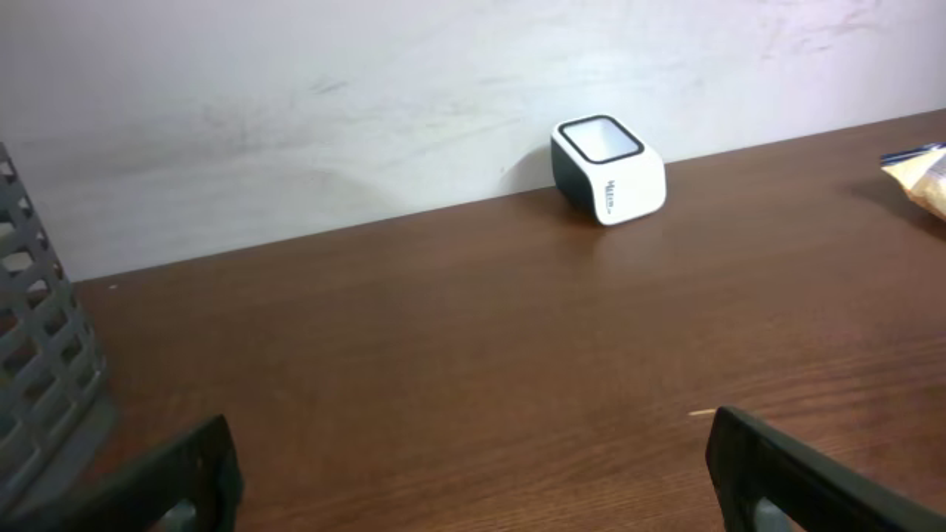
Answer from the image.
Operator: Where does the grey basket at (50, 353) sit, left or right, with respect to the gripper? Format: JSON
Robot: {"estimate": "left"}
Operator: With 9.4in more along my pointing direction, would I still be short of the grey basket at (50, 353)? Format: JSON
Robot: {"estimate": false}
